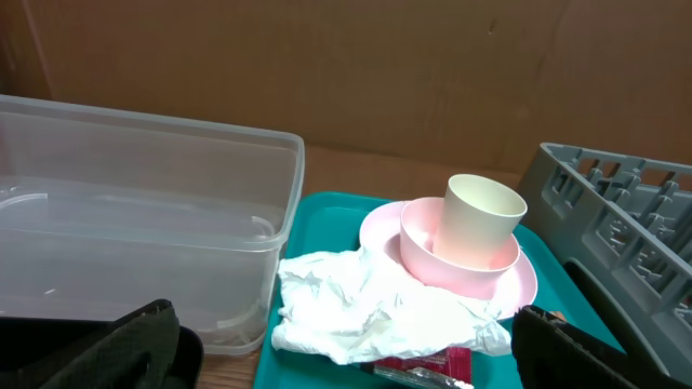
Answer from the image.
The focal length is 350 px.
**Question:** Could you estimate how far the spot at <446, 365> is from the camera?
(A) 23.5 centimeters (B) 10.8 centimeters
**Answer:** (A) 23.5 centimeters

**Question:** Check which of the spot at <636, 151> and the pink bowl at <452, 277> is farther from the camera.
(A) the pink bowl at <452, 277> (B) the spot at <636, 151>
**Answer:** (B) the spot at <636, 151>

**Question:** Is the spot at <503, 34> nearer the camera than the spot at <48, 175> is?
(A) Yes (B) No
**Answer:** (B) No

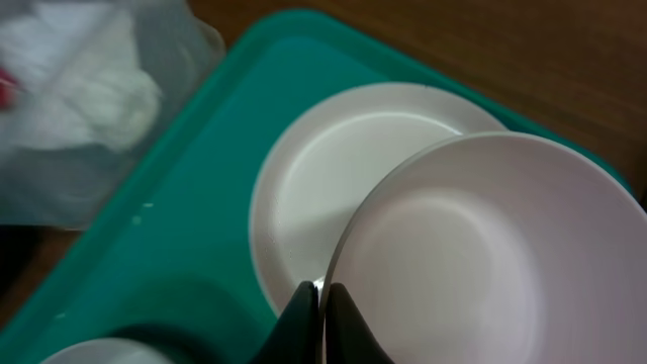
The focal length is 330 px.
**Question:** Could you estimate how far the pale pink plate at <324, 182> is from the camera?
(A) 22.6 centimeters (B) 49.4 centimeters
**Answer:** (A) 22.6 centimeters

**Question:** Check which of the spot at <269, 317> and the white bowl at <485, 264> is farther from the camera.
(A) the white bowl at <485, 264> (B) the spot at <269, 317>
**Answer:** (B) the spot at <269, 317>

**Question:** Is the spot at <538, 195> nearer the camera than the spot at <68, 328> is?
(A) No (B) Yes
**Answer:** (B) Yes

